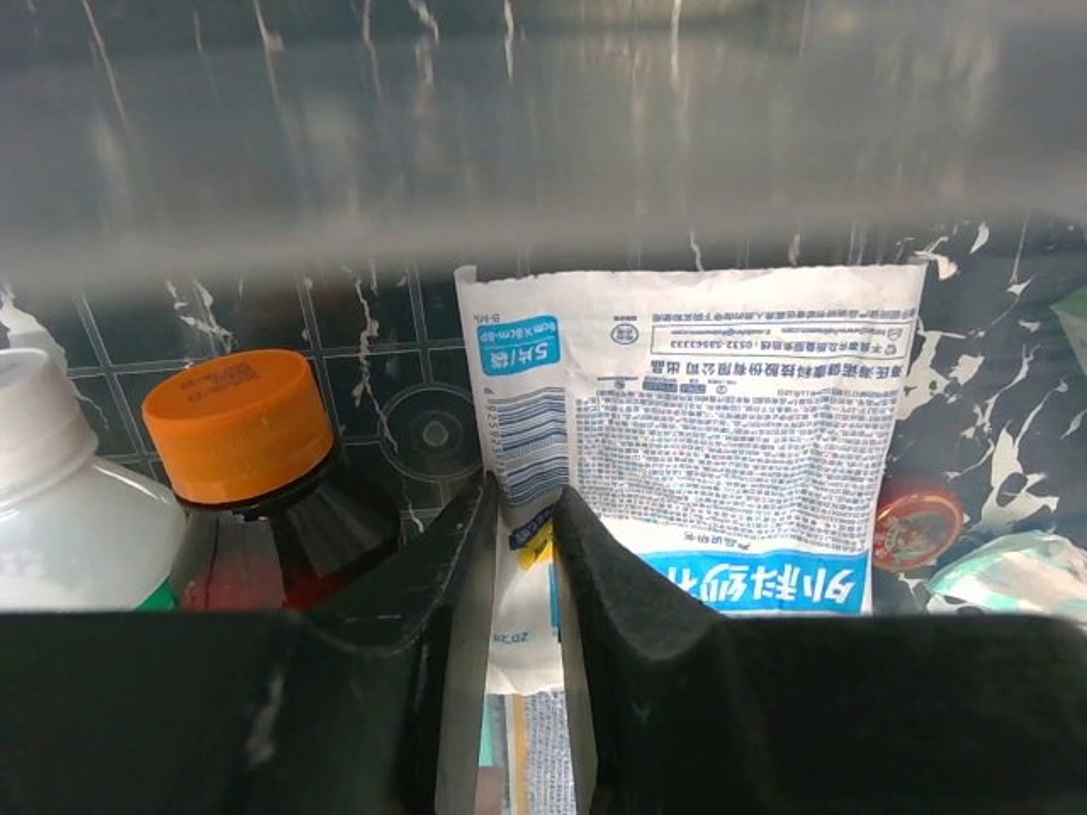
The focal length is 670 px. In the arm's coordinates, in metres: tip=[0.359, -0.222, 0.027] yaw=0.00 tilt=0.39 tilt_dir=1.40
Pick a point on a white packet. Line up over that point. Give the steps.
White packet: pixel (715, 408)
Where the gripper would land: (523, 496)
Offset right in the image ≈ 0.037 m
Offset up in the image ≈ 0.027 m
Image right, in the arm's axes = (cos(yaw), sin(yaw)) = (cos(0.00), sin(0.00)) = (1.000, 0.000)
Image up, in the arm's axes = (-sin(yaw), cos(yaw)) = (0.000, 1.000)
Move = offset right × image right + offset up × image up = 0.037 × (1.000, 0.000) + 0.027 × (0.000, 1.000) = (0.037, 0.027) m
New position = tip + move = (0.359, -0.222) + (0.037, 0.027) = (0.396, -0.195) m
Distance to move = √(0.037² + 0.027²) = 0.046 m
Already lined up (within 0.02 m)? 0.046 ≥ 0.02, so no
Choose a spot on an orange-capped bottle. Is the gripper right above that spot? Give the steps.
Orange-capped bottle: pixel (289, 525)
Where the gripper would land: (523, 496)
Offset right in the image ≈ -0.042 m
Offset up in the image ≈ 0.015 m, after correcting for the viewing angle (in raw pixels, the point is below the landing spot)
Image right, in the arm's axes = (cos(yaw), sin(yaw)) = (cos(0.00), sin(0.00)) = (1.000, 0.000)
Image up, in the arm's axes = (-sin(yaw), cos(yaw)) = (0.000, 1.000)
Move = offset right × image right + offset up × image up = -0.042 × (1.000, 0.000) + 0.015 × (0.000, 1.000) = (-0.042, 0.015) m
New position = tip + move = (0.359, -0.222) + (-0.042, 0.015) = (0.317, -0.207) m
Distance to move = √((-0.042)² + 0.015²) = 0.045 m
Lined up (within 0.02 m)? 0.045 ≥ 0.02, so no
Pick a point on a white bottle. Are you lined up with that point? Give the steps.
White bottle: pixel (89, 527)
Where the gripper would land: (523, 496)
Offset right in the image ≈ -0.079 m
Offset up in the image ≈ 0.013 m, after correcting for the viewing angle (in raw pixels, the point is below the landing spot)
Image right, in the arm's axes = (cos(yaw), sin(yaw)) = (cos(0.00), sin(0.00)) = (1.000, 0.000)
Image up, in the arm's axes = (-sin(yaw), cos(yaw)) = (0.000, 1.000)
Move = offset right × image right + offset up × image up = -0.079 × (1.000, 0.000) + 0.013 × (0.000, 1.000) = (-0.079, 0.013) m
New position = tip + move = (0.359, -0.222) + (-0.079, 0.013) = (0.280, -0.209) m
Distance to move = √((-0.079)² + 0.013²) = 0.080 m
Lined up (within 0.02 m)? 0.080 ≥ 0.02, so no
